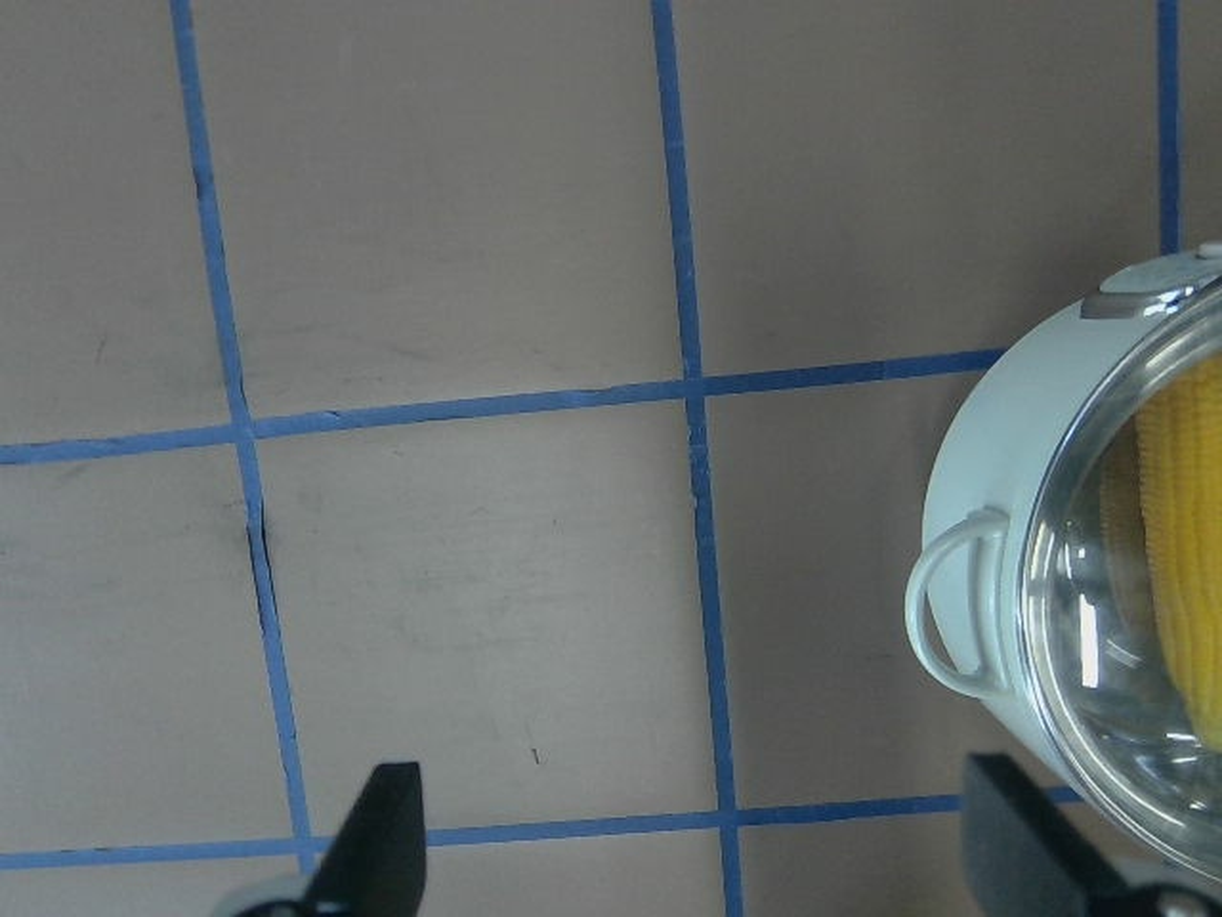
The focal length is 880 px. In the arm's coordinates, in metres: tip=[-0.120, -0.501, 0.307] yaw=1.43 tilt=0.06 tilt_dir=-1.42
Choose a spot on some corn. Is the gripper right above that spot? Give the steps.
Corn: at (1180, 419)
Spot straight below the gripper: (672, 499)
Gap right in the image ≈ 0.206 m
Gap up in the image ≈ 0.047 m
Image right, in the arm's axes = (cos(yaw), sin(yaw)) = (cos(1.43), sin(1.43)) = (0.140, 0.990)
Image up, in the arm's axes = (-sin(yaw), cos(yaw)) = (-0.990, 0.140)
Move = gap right * image right + gap up * image up = 0.206 * (0.140, 0.990) + 0.047 * (-0.990, 0.140) = (-0.018, 0.211) m
Target = tip + move = (-0.120, -0.501) + (-0.018, 0.211) = (-0.138, -0.290) m
Length of the move = sqrt((-0.018)^2 + 0.211^2) = 0.212 m
Lined up (within 0.02 m)? 0.212 >= 0.02, so no
